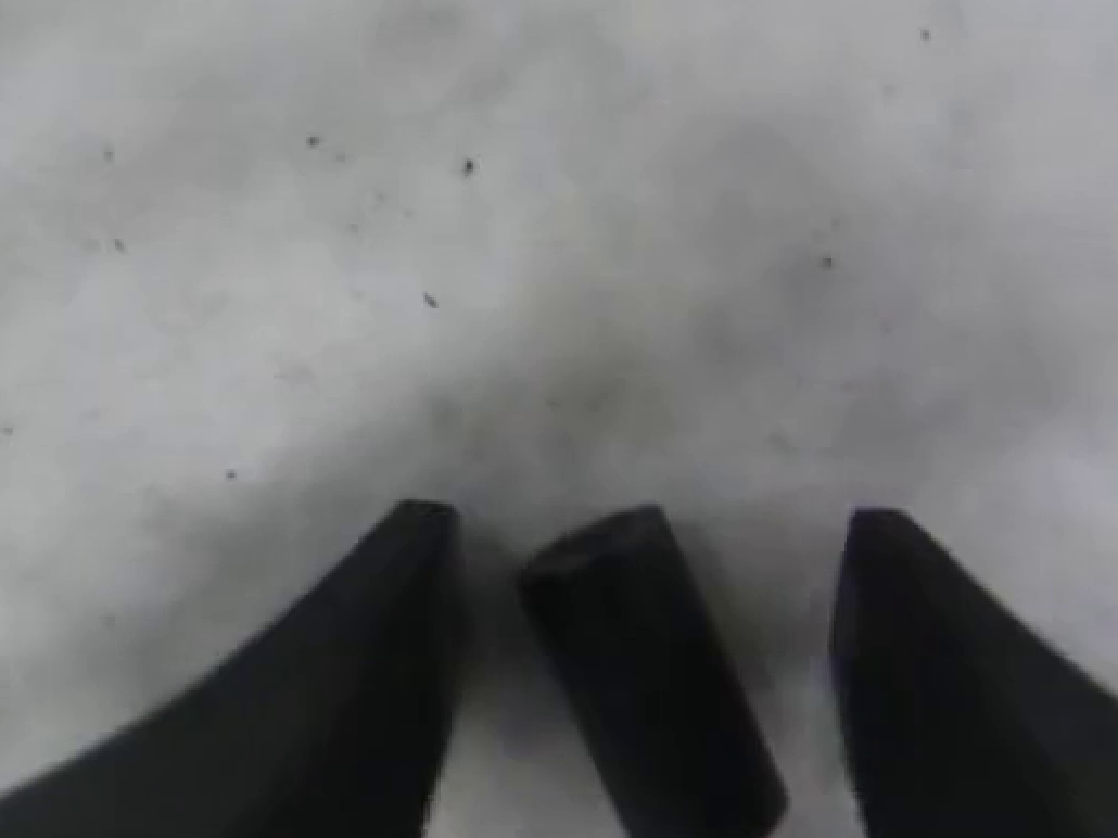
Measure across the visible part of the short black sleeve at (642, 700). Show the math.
True size: about 1.8 cm
Opposite edges: (580, 729), (730, 662)
Size in the image = sqrt((730 - 580)^2 + (729 - 662)^2) = 164 px
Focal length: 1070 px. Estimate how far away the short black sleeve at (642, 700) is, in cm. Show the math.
Depth = focal length * true size / size in the image = 1070 * 1.8 / 164 = 11.7 cm
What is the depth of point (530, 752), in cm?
12.8
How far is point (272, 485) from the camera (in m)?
0.127
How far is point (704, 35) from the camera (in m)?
0.135
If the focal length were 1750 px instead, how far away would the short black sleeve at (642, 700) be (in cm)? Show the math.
Depth = focal length * true size / size in the image = 1750 * 1.8 / 164 = 19.2 cm
